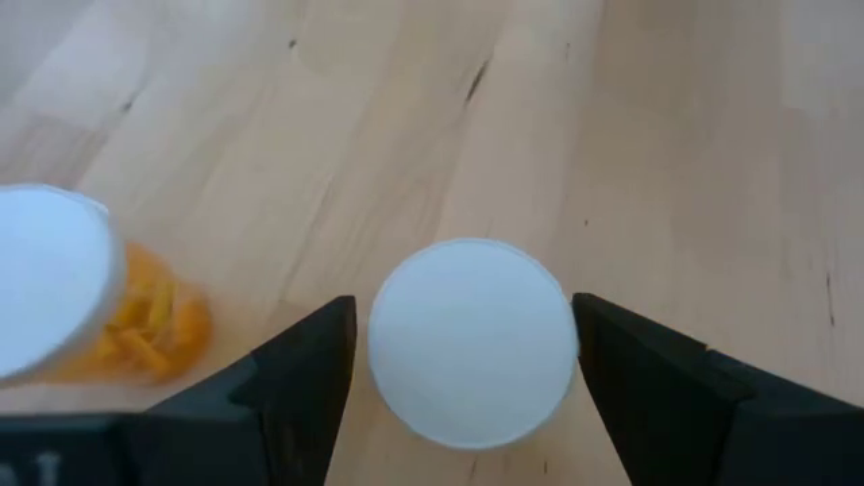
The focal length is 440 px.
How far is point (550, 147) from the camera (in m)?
0.192
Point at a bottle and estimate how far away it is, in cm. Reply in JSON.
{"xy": [105, 321], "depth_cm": 9.5}
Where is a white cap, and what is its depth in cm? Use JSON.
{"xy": [475, 339], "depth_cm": 9.0}
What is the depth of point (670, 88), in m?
0.212
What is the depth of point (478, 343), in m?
0.089
